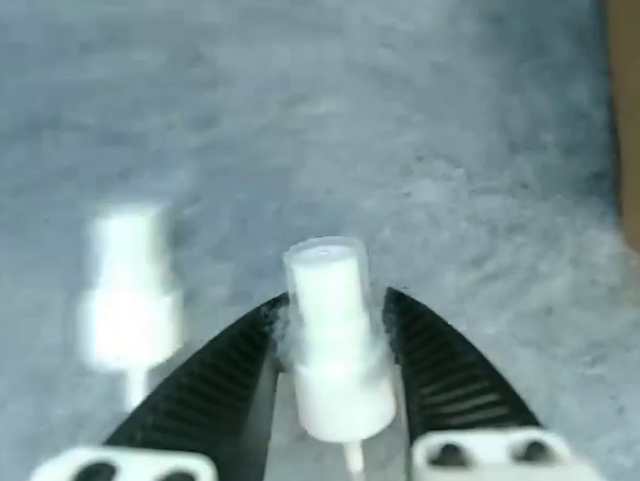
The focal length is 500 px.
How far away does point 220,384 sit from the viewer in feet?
0.32

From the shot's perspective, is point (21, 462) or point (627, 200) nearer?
point (627, 200)

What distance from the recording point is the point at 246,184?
0.405 feet

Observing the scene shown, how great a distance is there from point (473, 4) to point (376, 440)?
0.12m

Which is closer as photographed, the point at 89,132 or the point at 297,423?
the point at 89,132

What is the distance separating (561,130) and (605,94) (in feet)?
0.04

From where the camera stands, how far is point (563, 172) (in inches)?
4.69

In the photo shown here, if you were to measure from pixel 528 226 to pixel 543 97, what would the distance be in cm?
3.1

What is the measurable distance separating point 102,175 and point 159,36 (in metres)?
0.04

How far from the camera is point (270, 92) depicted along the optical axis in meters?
0.12

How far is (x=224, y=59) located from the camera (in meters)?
0.11

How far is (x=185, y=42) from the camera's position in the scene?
0.11 m

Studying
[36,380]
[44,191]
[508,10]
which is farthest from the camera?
[36,380]

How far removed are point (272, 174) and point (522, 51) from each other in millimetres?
63

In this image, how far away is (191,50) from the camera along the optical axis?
0.11 meters

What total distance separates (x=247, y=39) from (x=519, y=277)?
8.9 cm

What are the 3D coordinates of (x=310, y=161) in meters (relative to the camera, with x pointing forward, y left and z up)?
(0.121, 0.002, 0.019)

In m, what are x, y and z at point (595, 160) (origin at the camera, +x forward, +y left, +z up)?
(0.118, -0.065, 0.019)

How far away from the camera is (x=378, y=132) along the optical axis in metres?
0.12

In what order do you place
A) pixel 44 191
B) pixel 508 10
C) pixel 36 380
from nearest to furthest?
pixel 508 10
pixel 44 191
pixel 36 380

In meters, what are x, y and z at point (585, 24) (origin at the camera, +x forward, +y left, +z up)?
(0.106, -0.057, 0.046)

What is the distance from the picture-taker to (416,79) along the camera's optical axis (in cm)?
11.2

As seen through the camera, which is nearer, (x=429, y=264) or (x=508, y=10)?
(x=508, y=10)
